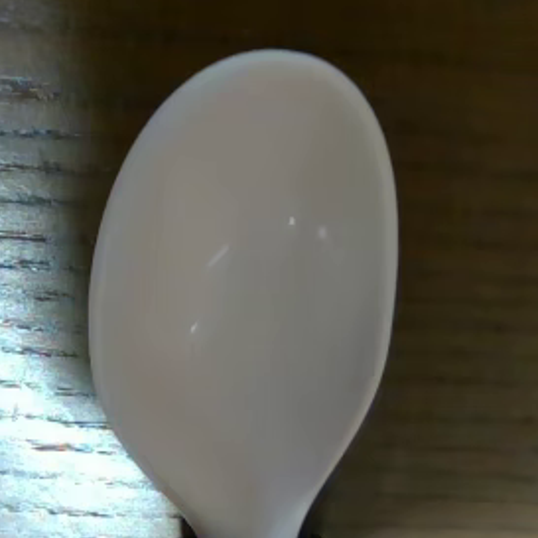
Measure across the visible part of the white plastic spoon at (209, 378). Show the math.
Real size ≈ 3.5 cm
Opposite edges: (93, 378), (381, 378)
Apparent size = 381 - 93 = 288 px
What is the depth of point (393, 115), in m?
0.065
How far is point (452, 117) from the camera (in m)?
0.065
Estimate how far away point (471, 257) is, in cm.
7.3
